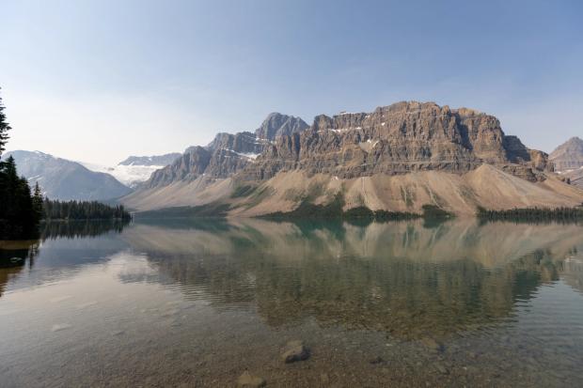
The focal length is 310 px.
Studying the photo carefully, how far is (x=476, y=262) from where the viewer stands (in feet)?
222

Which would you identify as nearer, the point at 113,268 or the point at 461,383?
the point at 461,383

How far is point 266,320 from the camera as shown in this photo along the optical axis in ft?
108

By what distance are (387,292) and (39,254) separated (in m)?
83.3

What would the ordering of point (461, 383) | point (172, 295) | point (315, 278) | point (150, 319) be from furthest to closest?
point (315, 278) → point (172, 295) → point (150, 319) → point (461, 383)

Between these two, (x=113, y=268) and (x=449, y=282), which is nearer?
(x=449, y=282)

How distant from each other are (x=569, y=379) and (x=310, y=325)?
19.7 meters

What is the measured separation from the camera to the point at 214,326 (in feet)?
101

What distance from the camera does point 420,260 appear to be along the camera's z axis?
7056 cm

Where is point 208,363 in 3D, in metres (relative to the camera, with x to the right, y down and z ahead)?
(-6.16, 12.53, 23.27)

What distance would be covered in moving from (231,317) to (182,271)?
98.4 feet

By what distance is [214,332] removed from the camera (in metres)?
29.4

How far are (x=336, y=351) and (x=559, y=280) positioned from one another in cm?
4835

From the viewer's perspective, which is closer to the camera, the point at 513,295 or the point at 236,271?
the point at 513,295

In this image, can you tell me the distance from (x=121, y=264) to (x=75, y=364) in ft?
164

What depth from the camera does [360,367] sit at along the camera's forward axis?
2259 cm

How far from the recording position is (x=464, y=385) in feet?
66.0

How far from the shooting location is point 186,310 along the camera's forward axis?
36031 mm

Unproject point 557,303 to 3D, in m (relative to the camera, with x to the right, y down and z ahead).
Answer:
(32.94, 13.64, 38.97)

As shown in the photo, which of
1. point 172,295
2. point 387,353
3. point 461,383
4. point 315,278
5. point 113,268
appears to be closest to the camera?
point 461,383

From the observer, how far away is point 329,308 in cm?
3688

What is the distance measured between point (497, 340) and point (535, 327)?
6.93 m

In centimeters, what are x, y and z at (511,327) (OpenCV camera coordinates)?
(2139, 1301, 3061)
